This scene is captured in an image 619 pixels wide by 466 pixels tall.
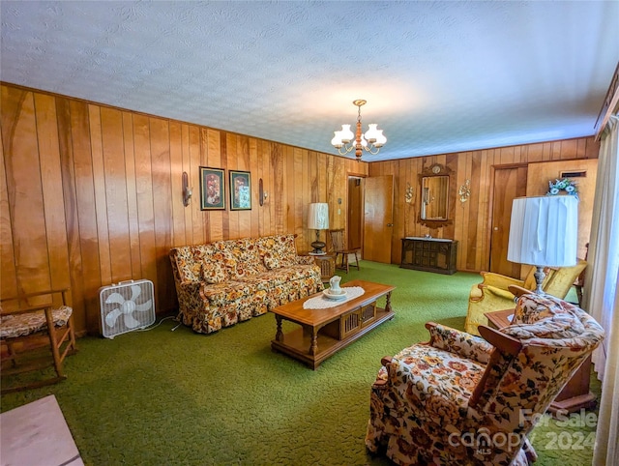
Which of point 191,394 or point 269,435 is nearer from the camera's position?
point 269,435

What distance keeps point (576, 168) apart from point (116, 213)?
21.4ft

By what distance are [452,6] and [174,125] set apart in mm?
3328

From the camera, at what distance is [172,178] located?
3.75m

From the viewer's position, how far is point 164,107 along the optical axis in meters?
3.25

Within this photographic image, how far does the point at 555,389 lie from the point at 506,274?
205 inches

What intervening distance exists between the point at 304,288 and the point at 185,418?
2.42 metres

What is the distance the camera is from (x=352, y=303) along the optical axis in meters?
2.86

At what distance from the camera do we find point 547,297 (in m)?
1.53

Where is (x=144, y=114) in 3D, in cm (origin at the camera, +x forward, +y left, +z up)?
(344, 198, 142)

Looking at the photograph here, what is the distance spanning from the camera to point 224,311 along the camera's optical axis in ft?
10.7

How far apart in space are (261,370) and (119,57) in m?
2.70

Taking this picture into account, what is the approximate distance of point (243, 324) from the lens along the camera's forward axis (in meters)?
3.42

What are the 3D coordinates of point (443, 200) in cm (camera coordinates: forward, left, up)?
(614, -287, 69)

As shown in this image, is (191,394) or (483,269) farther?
(483,269)

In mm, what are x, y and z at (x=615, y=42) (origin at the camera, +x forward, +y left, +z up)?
(1924, -2053, 1281)

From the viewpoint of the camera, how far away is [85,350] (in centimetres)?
279

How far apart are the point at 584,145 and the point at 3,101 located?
7.57m

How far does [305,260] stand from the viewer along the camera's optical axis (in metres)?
4.78

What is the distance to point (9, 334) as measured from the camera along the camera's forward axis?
2.19 m

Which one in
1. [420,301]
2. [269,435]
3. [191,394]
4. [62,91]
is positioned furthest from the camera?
[420,301]

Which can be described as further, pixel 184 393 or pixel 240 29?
pixel 184 393

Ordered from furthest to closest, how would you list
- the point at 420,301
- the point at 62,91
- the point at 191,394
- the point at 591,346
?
1. the point at 420,301
2. the point at 62,91
3. the point at 191,394
4. the point at 591,346
